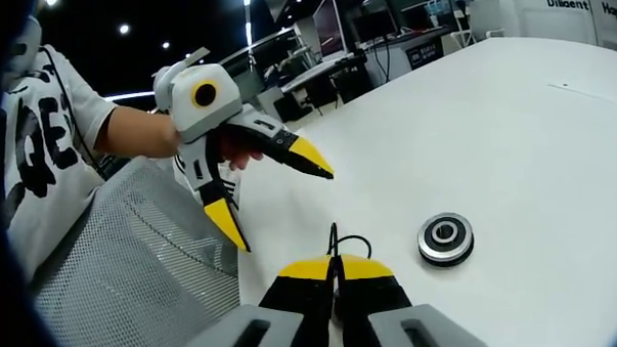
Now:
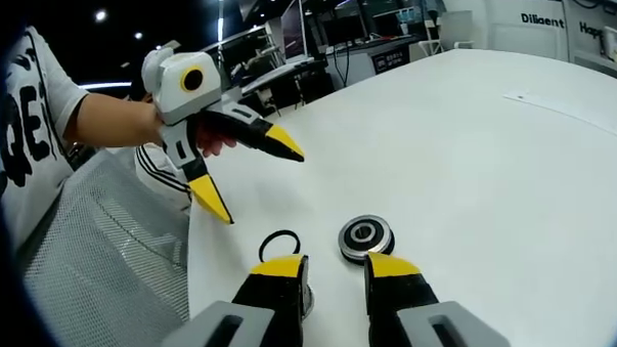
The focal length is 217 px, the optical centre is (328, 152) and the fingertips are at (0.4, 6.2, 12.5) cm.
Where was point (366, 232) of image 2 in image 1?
[448, 232]
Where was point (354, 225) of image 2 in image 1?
[435, 224]
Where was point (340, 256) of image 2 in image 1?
[417, 257]
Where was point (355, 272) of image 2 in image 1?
[432, 274]
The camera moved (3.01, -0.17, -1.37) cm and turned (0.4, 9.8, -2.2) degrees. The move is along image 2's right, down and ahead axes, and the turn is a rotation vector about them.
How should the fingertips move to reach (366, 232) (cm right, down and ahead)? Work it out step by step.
In image 1: (448, 232)
Lens distortion: too large to triangulate
Depth ≈ 15.9 cm
Right of the camera ≈ 3.0 cm
Down from the camera ≈ 6.2 cm
From the fingertips = (right, down, depth) - fingertips = (3.0, 6.2, 15.9) - (0.4, 6.2, 12.5) = (2.6, 0.0, 3.4) cm
If I closed now, would that point be between the fingertips? no
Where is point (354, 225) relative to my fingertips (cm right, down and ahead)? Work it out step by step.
In image 1: (435, 224)
Lens distortion: too large to triangulate
Depth ≈ 16.9 cm
Right of the camera ≈ 2.2 cm
Down from the camera ≈ 5.9 cm
From the fingertips = (right, down, depth) - fingertips = (2.2, 5.9, 16.9) - (0.4, 6.2, 12.5) = (1.8, -0.3, 4.4) cm
If I closed now, would that point be between the fingertips? no
